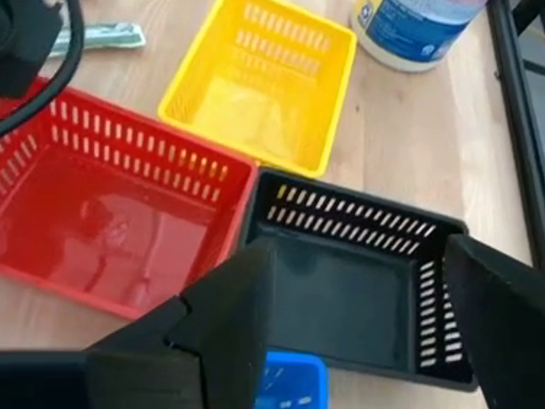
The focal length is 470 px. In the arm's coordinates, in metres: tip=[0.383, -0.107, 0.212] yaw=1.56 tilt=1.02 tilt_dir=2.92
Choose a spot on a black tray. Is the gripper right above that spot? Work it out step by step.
Black tray: pixel (347, 290)
Where the gripper would land: (215, 407)
Error right in the image ≈ 0.082 m
Error up in the image ≈ 0.079 m
Image right, in the arm's axes = (cos(yaw), sin(yaw)) = (cos(1.56), sin(1.56)) = (0.011, 1.000)
Image up, in the arm's axes = (-sin(yaw), cos(yaw)) = (-1.000, 0.011)
Move = error right × image right + error up × image up = 0.082 × (0.011, 1.000) + 0.079 × (-1.000, 0.011) = (-0.078, 0.083) m
New position = tip + move = (0.383, -0.107) + (-0.078, 0.083) = (0.305, -0.024) m
Distance to move = √((-0.078)² + 0.083²) = 0.114 m
Lined up (within 0.02 m)? 0.114 ≥ 0.02, so no
